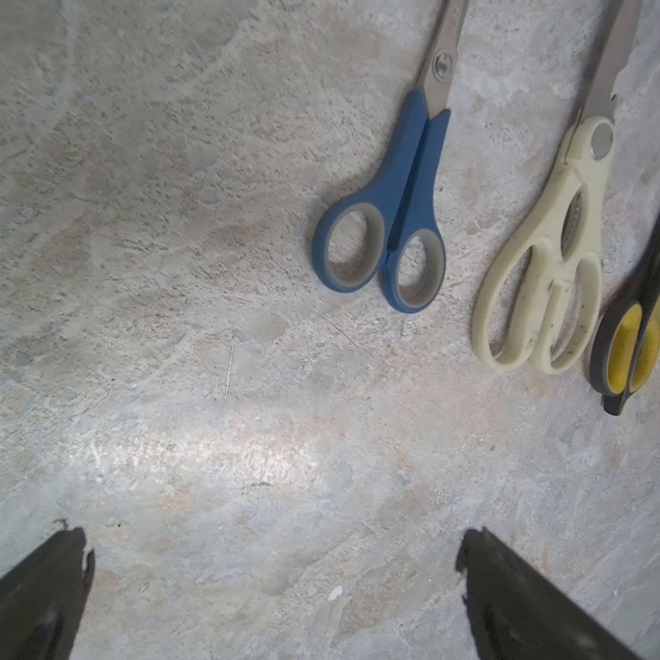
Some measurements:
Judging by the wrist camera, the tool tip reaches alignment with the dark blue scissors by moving up.
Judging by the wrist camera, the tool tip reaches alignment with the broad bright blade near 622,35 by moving up.
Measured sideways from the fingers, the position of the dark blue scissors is 4.6 cm right.
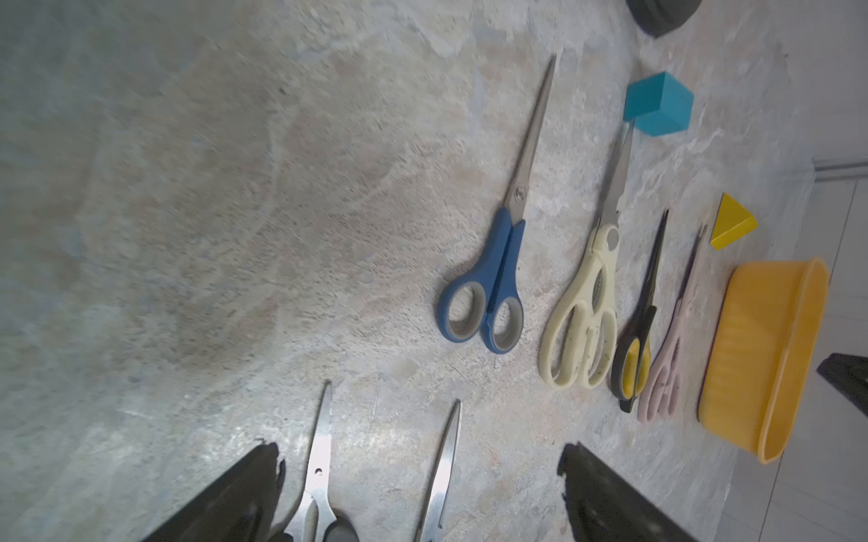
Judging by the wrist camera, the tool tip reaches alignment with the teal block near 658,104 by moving up.
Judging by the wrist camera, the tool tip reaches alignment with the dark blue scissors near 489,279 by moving up.
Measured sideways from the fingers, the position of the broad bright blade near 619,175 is 15.1 cm right.
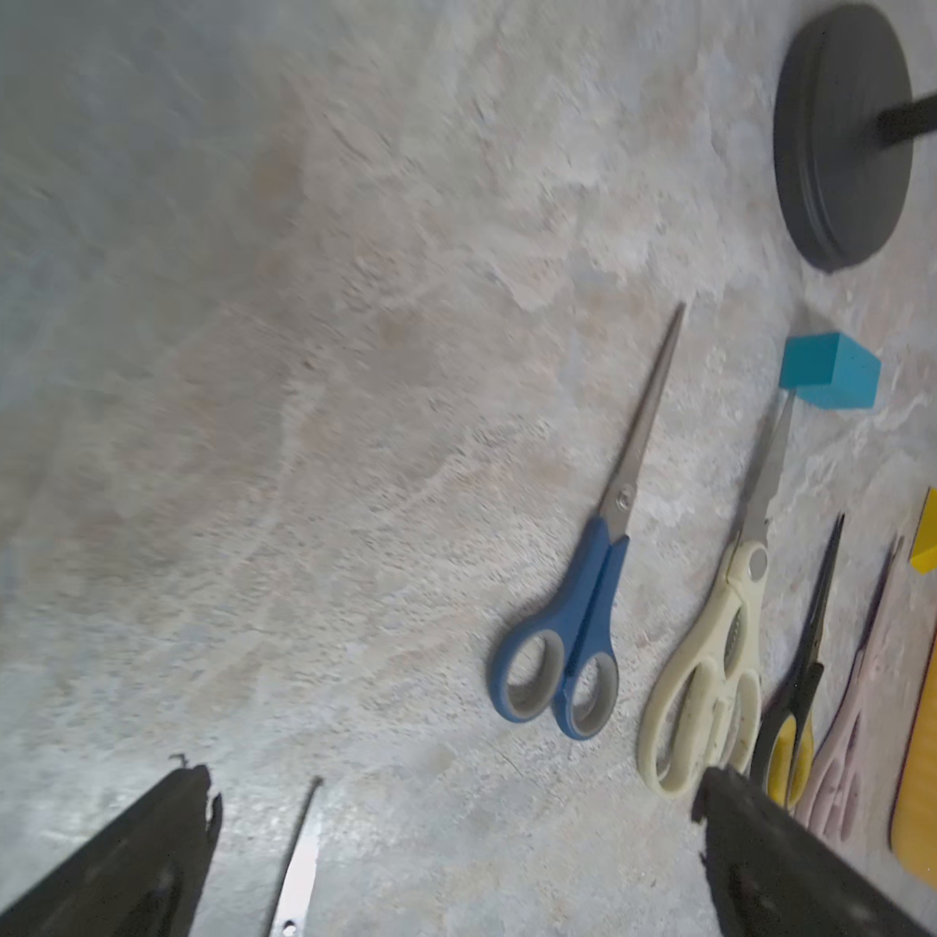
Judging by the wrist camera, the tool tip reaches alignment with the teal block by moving up.
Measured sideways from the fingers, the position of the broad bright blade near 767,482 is 15.4 cm right.
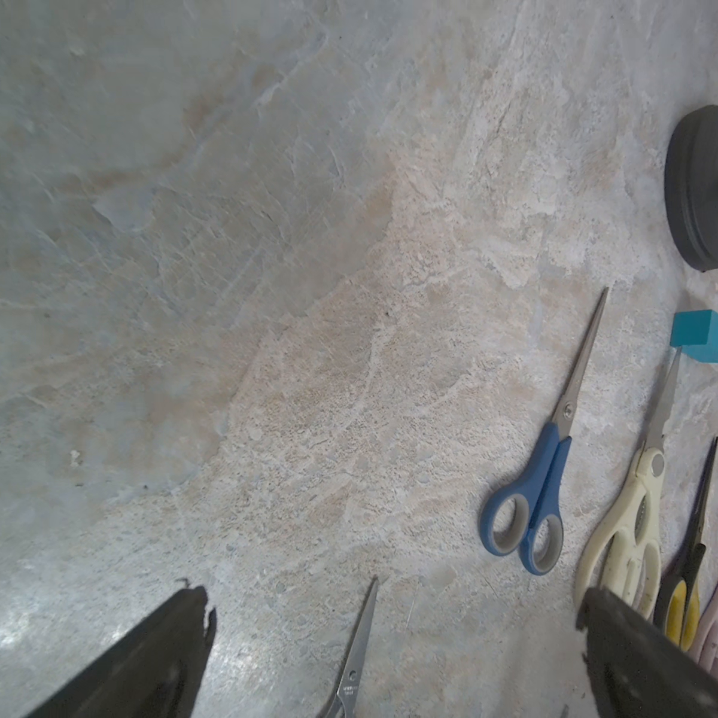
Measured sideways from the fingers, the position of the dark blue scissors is 7.6 cm right.
